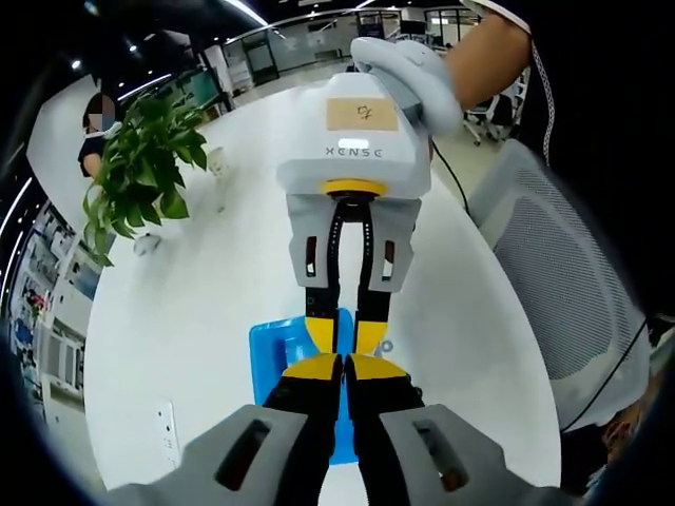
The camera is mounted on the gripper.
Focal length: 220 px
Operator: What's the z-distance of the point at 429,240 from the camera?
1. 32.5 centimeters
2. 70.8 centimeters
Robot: 1
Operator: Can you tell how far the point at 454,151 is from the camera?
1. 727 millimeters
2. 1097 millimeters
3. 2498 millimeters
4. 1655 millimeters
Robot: 4
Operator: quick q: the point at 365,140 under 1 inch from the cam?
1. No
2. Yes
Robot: 1
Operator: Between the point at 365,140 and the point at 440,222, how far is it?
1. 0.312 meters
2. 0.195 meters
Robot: 1
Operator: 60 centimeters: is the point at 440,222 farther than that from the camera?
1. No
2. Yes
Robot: 1
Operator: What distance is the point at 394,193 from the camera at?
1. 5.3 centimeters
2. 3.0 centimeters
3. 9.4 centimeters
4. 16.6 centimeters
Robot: 3
